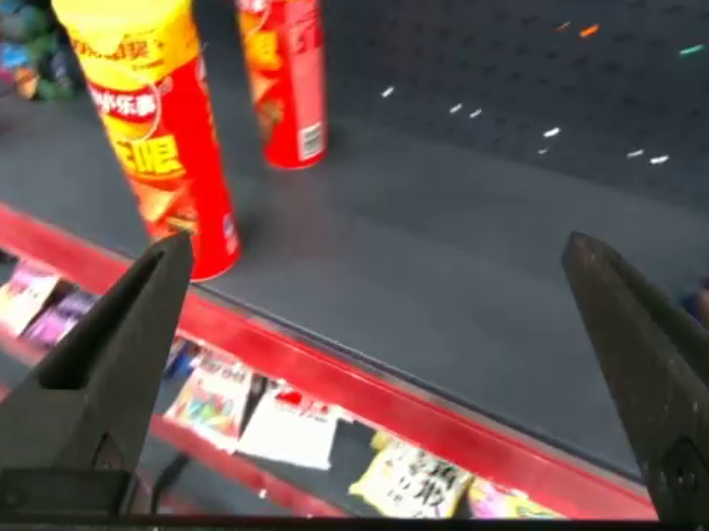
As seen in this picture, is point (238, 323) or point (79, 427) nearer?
point (79, 427)

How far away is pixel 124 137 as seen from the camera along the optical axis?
0.272 meters

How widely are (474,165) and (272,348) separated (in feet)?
0.906

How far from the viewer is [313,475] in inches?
27.47

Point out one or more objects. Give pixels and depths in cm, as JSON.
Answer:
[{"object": "back red can", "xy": [284, 81], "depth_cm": 41.7}]

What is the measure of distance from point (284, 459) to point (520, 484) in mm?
459

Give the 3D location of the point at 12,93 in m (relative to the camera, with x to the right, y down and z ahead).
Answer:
(-0.440, -0.221, 0.597)

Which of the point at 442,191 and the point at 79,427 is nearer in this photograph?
the point at 79,427

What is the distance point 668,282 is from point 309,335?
294mm

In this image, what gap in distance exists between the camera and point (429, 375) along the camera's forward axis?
0.330m

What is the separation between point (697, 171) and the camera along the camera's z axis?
44.8cm

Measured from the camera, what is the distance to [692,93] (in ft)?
1.364

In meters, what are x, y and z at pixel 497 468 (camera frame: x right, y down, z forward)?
(0.094, 0.134, 0.320)

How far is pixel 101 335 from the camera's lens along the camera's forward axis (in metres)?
0.085

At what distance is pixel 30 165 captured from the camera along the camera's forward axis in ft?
1.607

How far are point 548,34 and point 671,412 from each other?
1.463ft

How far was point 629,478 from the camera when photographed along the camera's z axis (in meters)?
0.291
